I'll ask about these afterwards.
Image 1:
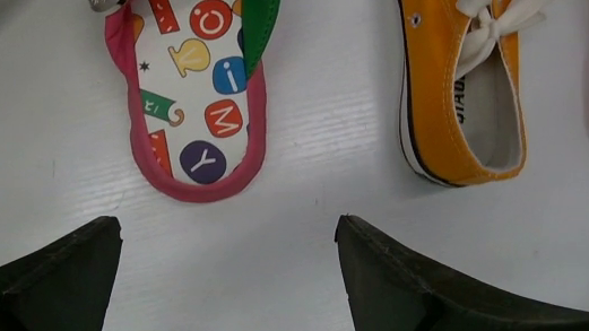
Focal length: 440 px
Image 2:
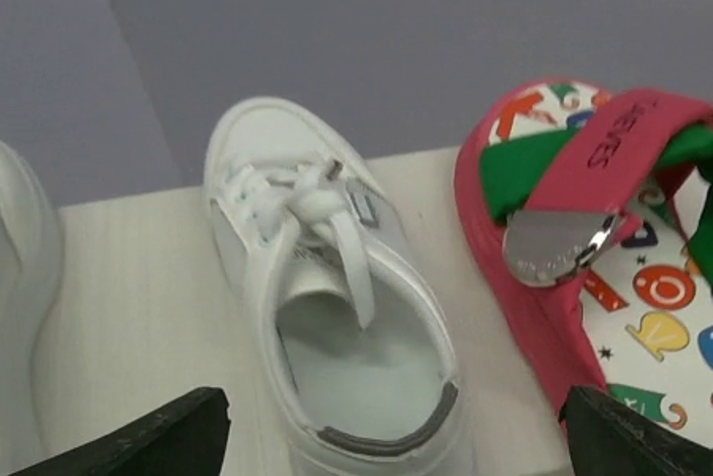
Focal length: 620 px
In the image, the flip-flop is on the right.
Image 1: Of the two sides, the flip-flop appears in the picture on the left.
